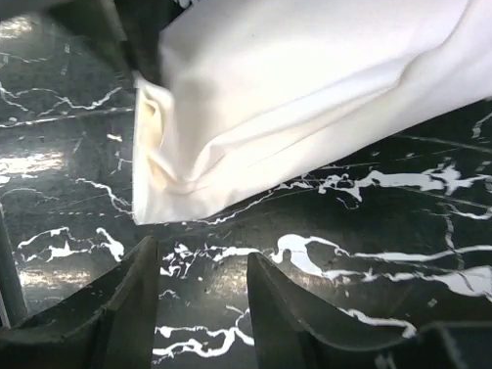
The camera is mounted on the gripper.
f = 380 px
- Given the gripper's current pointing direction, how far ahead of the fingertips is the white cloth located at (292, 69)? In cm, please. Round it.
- approximately 7 centimeters
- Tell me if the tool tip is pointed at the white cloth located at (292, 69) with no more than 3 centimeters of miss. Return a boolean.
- false
